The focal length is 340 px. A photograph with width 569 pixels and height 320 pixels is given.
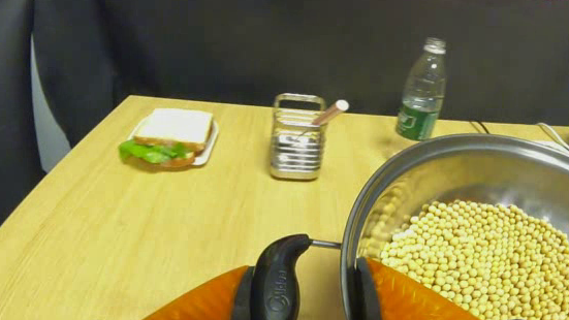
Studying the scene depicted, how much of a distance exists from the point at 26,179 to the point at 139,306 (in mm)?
680

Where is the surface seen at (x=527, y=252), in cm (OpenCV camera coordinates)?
(19.3, 9.7, 20.7)

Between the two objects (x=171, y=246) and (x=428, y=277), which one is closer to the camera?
(x=428, y=277)

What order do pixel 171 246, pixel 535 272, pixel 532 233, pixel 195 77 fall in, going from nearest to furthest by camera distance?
pixel 535 272 < pixel 532 233 < pixel 171 246 < pixel 195 77

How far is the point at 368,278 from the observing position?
0.13 meters

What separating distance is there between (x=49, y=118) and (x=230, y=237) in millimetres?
709

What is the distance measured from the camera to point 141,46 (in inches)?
27.57

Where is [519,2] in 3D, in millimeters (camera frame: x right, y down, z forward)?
(578, -408, 562)

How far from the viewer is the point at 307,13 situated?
24.80 inches

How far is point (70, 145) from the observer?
0.83m

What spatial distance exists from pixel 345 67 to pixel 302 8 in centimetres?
18.2

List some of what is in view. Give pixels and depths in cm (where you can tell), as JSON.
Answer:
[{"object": "shiny steel pot", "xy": [551, 193], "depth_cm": 22.5}, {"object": "table", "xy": [97, 225], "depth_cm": 35.5}, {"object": "wire holder", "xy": [297, 137]}, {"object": "sandwich plate", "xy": [172, 138], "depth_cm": 46.3}]

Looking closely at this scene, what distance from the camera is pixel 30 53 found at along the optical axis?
1.946ft

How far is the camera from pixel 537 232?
221mm

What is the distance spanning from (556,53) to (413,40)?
0.46 m

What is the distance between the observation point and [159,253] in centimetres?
34.3

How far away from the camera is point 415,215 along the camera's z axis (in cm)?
24.3

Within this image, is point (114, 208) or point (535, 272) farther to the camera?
point (114, 208)
